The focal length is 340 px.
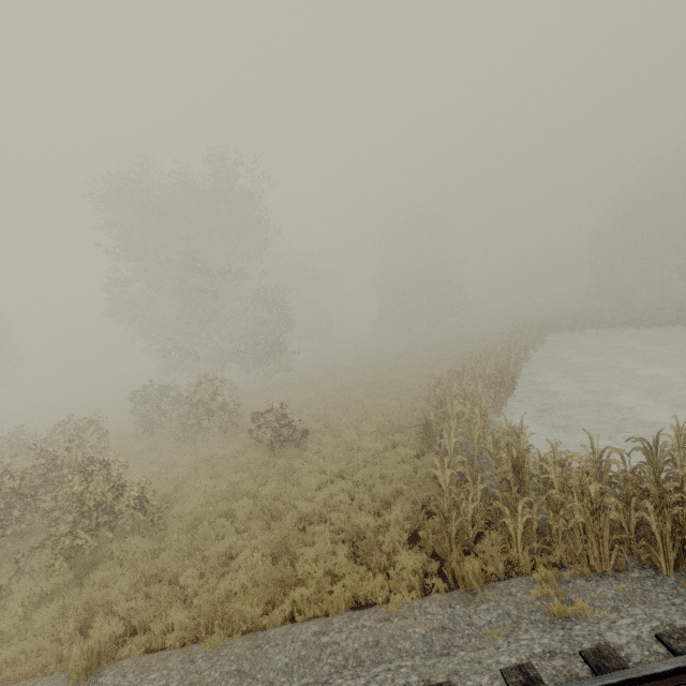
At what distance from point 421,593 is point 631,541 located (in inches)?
154

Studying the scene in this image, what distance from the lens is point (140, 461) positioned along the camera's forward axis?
14.1m

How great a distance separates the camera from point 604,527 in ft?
18.4

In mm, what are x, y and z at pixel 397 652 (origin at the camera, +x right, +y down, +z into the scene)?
(759, 4339, 4812)

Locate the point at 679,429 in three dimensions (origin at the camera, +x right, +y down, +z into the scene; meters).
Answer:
(8.33, 2.14, 8.50)

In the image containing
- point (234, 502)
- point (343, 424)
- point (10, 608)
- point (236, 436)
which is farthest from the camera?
point (236, 436)

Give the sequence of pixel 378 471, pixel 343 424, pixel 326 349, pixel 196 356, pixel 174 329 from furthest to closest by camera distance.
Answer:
1. pixel 326 349
2. pixel 174 329
3. pixel 196 356
4. pixel 343 424
5. pixel 378 471

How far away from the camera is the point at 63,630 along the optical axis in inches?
250

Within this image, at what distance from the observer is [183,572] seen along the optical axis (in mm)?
7508

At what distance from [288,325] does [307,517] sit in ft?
66.4

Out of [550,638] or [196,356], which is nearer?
[550,638]

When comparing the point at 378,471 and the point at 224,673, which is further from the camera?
the point at 378,471

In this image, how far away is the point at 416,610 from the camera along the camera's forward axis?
214 inches

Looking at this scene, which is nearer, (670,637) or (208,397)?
(670,637)

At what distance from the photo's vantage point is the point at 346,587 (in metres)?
6.34

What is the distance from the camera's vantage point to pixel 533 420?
45.8 ft

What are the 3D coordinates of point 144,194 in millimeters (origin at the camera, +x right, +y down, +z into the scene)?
(-13342, -9961, 23016)

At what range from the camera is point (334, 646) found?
5.02 metres

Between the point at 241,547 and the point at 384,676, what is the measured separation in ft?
15.0
